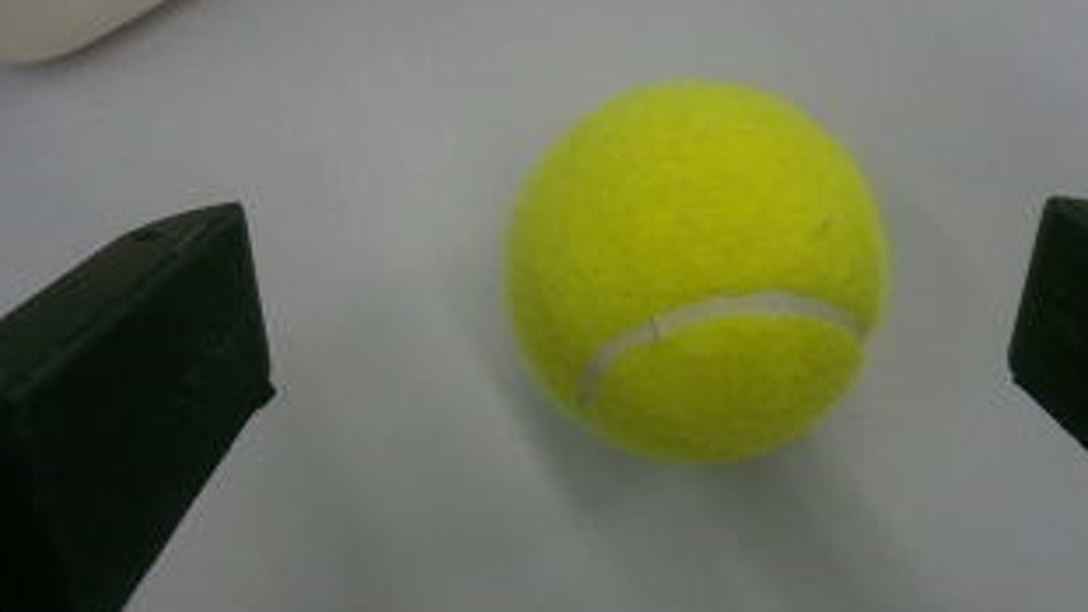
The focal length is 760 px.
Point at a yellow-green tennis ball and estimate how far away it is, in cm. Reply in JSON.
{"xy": [701, 264], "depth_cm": 10.8}
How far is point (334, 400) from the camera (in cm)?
16.8
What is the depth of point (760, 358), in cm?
11.0
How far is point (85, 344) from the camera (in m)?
0.062
